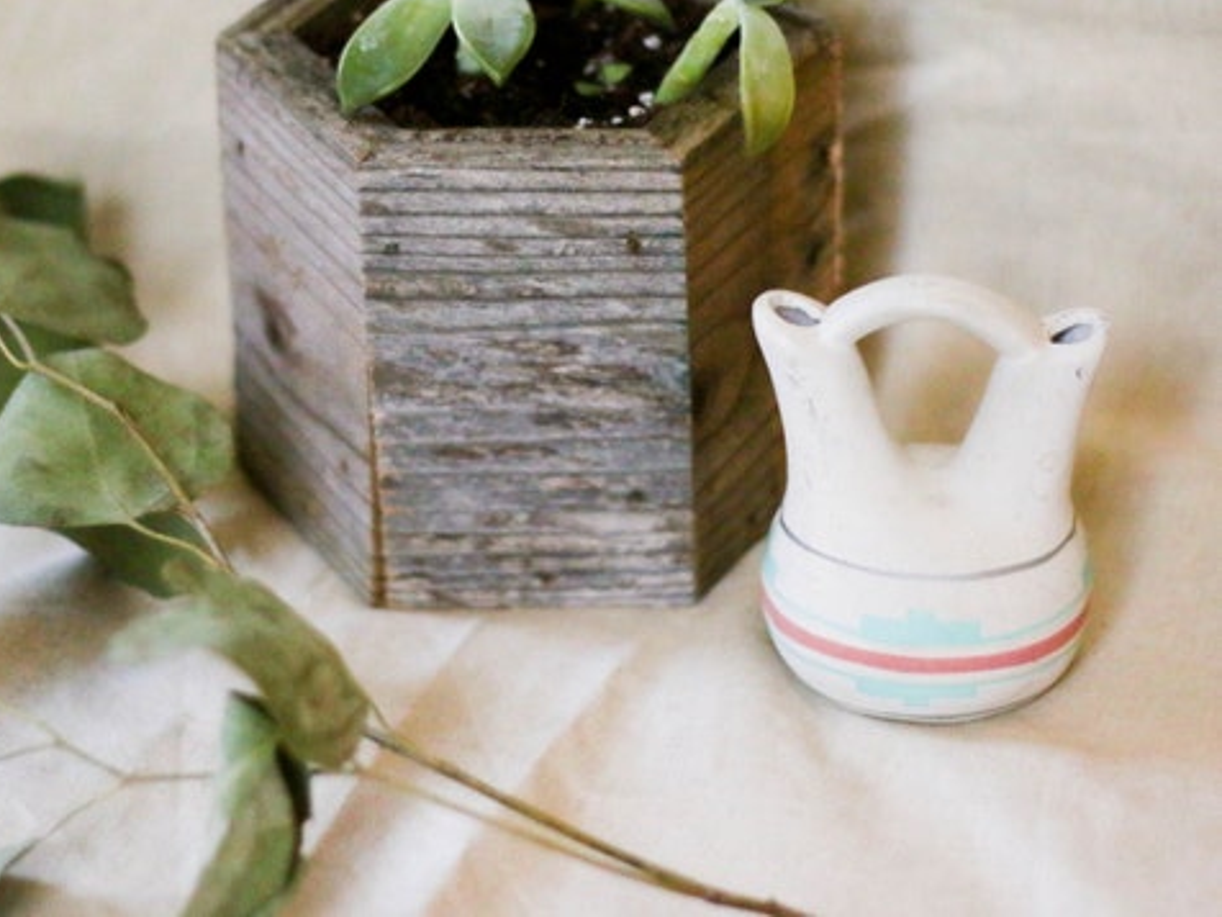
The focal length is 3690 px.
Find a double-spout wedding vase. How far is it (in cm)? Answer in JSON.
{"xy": [925, 517], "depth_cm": 84.6}
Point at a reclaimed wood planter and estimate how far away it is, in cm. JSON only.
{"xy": [512, 309], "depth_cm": 86.2}
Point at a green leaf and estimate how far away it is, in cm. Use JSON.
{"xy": [93, 445], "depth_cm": 88.1}
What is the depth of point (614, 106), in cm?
89.2
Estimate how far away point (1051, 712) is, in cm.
86.8
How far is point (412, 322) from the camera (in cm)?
86.5
